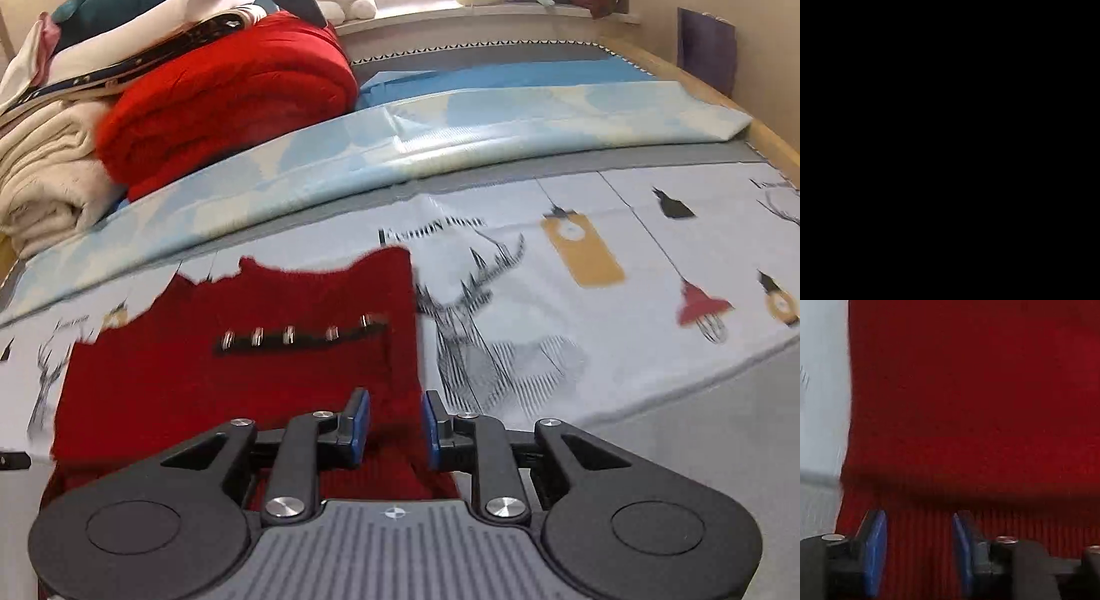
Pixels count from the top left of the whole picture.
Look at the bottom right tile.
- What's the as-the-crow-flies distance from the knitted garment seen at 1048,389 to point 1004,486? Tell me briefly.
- Just about 3.3 inches.
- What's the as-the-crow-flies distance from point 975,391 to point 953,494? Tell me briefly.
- Just about 2.7 inches.
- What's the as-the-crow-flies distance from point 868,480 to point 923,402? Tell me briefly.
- Just about 2.3 inches.
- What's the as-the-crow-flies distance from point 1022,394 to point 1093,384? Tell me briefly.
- Just about 2.5 inches.
